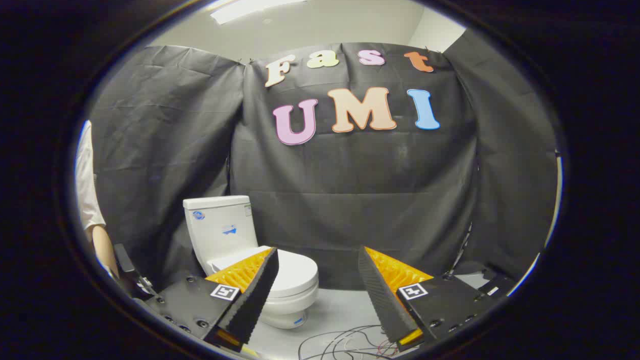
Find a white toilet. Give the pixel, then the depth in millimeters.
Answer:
(233, 236), 664 millimeters

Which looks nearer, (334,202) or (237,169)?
(334,202)

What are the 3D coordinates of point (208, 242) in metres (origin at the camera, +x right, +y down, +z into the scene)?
(-0.474, 0.293, 0.535)

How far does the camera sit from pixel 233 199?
27.49 inches

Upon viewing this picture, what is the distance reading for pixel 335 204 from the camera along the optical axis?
2.824 feet

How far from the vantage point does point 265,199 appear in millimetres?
967

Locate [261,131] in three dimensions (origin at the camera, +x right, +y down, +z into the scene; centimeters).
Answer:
(-38.3, -37.0, 100.0)

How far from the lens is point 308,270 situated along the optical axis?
1.488ft

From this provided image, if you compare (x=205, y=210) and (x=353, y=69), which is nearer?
(x=205, y=210)

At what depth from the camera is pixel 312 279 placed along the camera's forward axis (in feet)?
1.340

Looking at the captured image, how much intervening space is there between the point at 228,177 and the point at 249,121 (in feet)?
1.505

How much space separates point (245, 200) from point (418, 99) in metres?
1.117

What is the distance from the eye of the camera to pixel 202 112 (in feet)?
2.604

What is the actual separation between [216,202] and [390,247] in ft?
2.915

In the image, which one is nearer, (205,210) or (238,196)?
(205,210)

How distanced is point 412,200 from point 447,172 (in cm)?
27.3

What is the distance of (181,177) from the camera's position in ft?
2.251

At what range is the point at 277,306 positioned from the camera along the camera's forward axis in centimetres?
32.5
